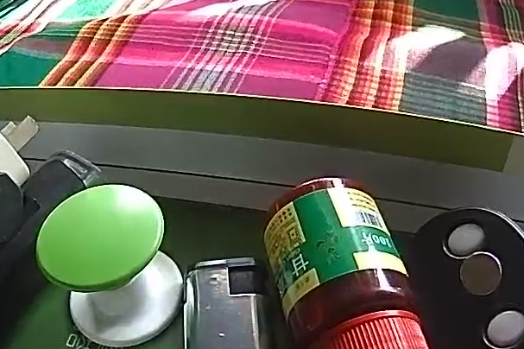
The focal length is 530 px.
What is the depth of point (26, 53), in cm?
24.7
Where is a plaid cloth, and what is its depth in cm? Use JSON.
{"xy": [393, 9], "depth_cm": 24.4}
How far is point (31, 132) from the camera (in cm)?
18.1
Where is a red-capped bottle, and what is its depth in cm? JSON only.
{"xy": [336, 263], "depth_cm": 11.7}
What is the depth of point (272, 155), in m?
0.162
